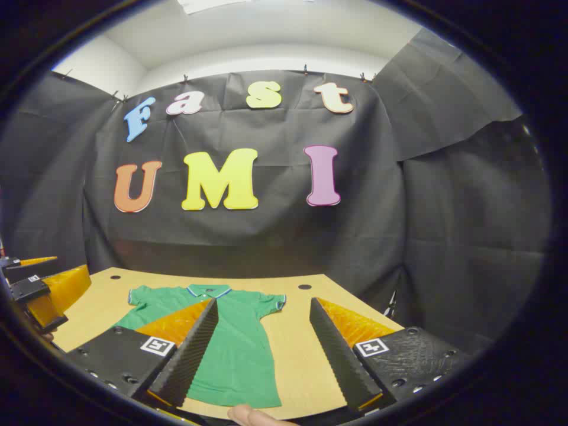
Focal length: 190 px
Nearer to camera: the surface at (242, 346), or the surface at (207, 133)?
The surface at (242, 346).
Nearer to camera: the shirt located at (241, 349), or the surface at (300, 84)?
The shirt located at (241, 349).
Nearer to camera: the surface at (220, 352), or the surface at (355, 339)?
The surface at (355, 339).
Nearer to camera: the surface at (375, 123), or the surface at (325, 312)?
The surface at (325, 312).
